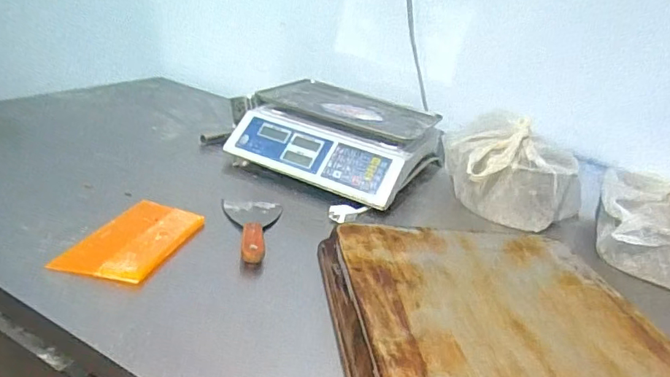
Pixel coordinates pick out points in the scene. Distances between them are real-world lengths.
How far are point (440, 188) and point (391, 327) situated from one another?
0.53 meters

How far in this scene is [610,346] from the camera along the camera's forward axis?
20.61 inches

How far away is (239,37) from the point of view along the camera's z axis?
1.32 meters

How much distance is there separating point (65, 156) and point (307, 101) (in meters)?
0.46

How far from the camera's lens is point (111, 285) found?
0.55 meters

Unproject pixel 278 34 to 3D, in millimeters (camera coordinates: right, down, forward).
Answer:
(-143, -392, 1231)

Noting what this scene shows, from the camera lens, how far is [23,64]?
1.87 meters

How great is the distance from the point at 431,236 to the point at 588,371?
0.858 ft

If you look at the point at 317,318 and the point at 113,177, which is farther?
the point at 113,177

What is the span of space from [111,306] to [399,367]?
12.38 inches

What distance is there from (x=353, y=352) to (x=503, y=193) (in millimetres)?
451

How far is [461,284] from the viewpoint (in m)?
0.59

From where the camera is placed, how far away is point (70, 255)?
0.59m

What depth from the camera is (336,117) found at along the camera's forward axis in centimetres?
94.8

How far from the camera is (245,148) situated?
2.952 ft

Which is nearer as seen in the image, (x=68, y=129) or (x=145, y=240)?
(x=145, y=240)

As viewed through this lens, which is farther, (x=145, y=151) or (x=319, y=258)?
(x=145, y=151)

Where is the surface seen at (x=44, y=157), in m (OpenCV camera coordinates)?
(-0.494, -0.053, 0.824)

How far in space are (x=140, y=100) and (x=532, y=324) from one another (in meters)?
1.00

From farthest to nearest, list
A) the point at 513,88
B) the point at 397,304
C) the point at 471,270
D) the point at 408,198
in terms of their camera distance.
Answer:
the point at 513,88 → the point at 408,198 → the point at 471,270 → the point at 397,304

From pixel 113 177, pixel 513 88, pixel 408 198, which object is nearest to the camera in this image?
pixel 113 177

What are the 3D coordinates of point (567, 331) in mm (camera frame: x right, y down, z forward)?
(258, 158, 538)

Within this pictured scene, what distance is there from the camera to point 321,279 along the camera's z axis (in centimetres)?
63.0
